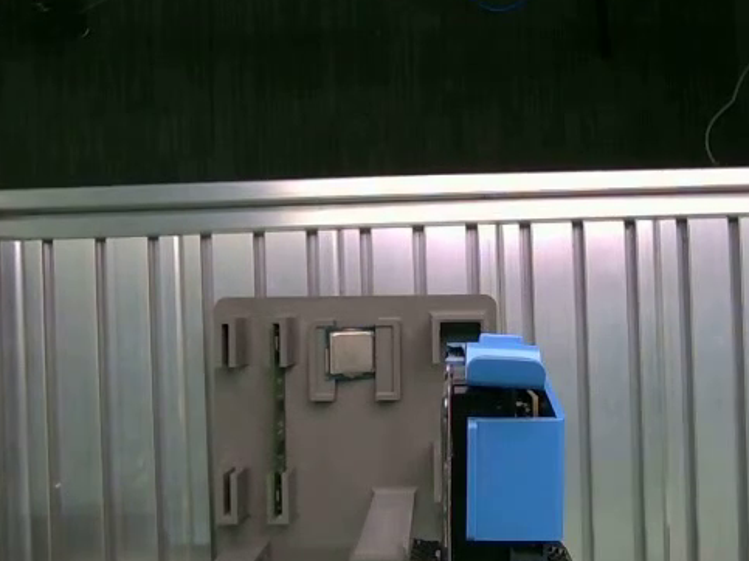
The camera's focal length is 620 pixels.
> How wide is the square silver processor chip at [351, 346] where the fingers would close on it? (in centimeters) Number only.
3.1
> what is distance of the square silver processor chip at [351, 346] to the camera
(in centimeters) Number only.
43.8
